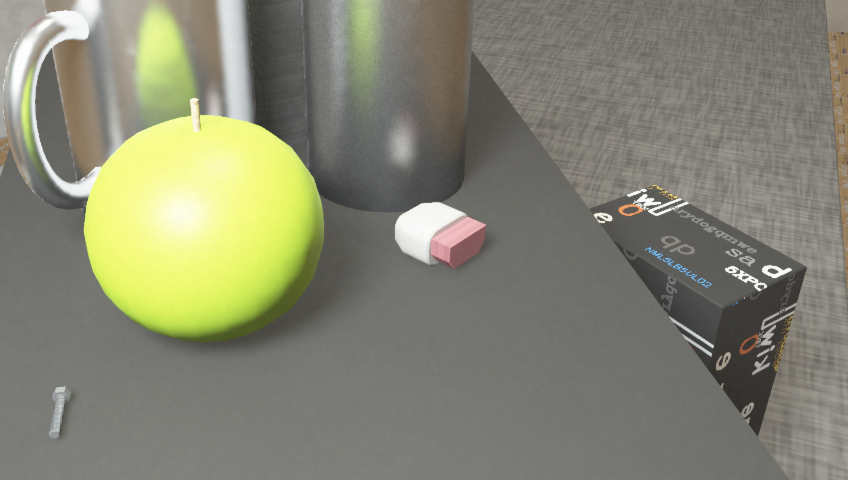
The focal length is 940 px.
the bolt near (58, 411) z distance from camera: 284 mm.
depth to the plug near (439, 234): 358 mm.
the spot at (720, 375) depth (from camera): 444 mm.
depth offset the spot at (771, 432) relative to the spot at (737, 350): 152 mm.
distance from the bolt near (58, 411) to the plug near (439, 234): 148 mm.
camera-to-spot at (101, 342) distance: 318 mm.
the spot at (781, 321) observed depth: 457 mm.
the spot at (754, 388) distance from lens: 474 mm.
